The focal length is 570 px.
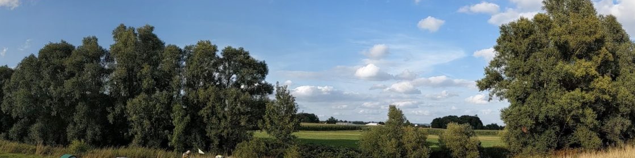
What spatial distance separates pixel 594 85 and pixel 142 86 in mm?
27952

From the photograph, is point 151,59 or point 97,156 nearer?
point 97,156

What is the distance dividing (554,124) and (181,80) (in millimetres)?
23328

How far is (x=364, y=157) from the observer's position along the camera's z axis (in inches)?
1551

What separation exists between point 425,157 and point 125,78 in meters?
21.6

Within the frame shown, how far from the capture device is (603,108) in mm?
38171

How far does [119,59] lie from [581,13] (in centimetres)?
3090

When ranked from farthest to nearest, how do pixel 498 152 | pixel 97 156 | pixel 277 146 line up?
1. pixel 498 152
2. pixel 277 146
3. pixel 97 156

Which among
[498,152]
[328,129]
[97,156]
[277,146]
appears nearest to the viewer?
[97,156]

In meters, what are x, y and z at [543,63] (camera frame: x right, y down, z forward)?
(12.87, -0.98, 38.16)

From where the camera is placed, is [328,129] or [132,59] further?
[328,129]

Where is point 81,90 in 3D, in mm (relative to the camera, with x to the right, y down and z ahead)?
(-18081, 860, 40951)

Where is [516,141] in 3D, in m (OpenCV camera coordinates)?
(11.68, 3.83, 39.05)

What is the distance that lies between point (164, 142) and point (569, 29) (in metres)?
26.9

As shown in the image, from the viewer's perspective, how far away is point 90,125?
1598 inches

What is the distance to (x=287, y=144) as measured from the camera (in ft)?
120

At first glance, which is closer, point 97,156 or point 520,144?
point 97,156

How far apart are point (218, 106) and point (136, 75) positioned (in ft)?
26.1

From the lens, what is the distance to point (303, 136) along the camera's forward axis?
59.1 metres

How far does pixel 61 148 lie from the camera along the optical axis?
114 feet

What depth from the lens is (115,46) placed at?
41269 mm

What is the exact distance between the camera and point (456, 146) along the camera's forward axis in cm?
4206

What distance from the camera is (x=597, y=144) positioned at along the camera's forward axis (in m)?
36.7
